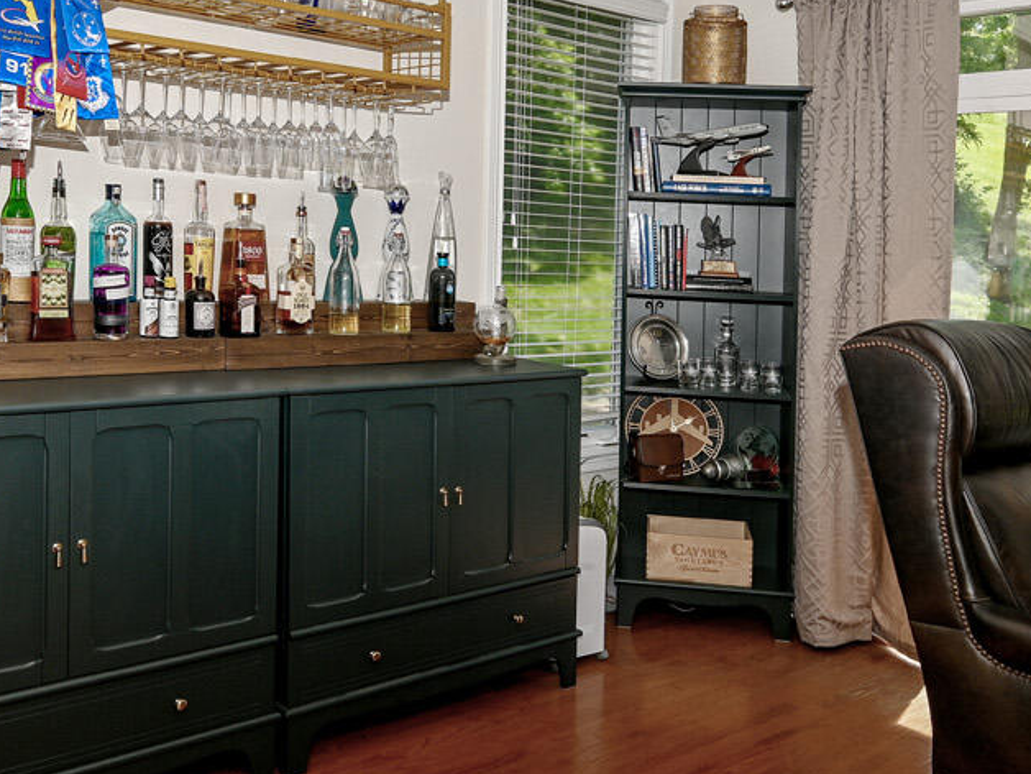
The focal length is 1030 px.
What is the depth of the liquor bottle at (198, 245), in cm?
272.0
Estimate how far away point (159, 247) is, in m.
2.502
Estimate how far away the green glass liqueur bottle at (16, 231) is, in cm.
244.0
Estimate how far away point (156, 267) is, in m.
2.502
